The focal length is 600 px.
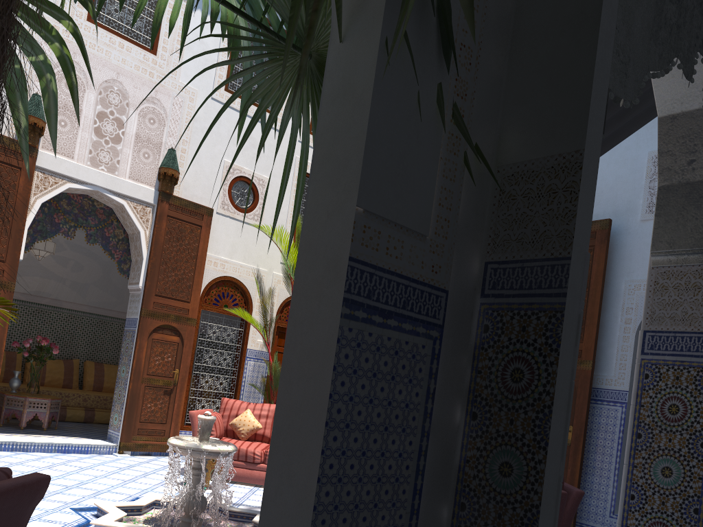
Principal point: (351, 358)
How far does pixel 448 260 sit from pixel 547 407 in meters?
0.42

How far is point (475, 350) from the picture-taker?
156 centimetres

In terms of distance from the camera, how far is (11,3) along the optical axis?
45.2 inches

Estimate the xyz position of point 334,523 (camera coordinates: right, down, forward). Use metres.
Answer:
(-0.04, 0.35, 1.27)

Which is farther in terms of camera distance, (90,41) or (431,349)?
(90,41)

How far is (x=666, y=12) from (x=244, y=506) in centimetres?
366

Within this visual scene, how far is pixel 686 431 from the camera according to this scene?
2.16 m

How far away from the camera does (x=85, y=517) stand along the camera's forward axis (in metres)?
3.46

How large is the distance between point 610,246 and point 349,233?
4.36 meters

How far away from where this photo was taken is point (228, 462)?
348cm

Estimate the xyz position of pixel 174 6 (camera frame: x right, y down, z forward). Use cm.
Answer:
(-68, -135, 231)

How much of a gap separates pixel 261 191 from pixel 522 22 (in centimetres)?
523

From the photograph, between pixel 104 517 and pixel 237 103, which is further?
pixel 237 103

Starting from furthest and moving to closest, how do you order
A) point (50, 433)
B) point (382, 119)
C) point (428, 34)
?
point (50, 433) → point (428, 34) → point (382, 119)

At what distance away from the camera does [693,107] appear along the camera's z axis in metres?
2.19

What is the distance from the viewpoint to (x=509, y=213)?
5.07 feet

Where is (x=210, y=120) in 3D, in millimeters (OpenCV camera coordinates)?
(-1428, -2411, 6089)

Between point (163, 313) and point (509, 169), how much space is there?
4777mm

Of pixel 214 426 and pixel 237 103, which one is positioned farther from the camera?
pixel 237 103

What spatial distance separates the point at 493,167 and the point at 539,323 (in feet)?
1.51

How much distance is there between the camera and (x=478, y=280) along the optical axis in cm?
159

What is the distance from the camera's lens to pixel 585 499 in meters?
4.70

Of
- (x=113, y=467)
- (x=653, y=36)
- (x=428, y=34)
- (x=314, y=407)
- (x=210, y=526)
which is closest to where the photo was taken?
(x=314, y=407)
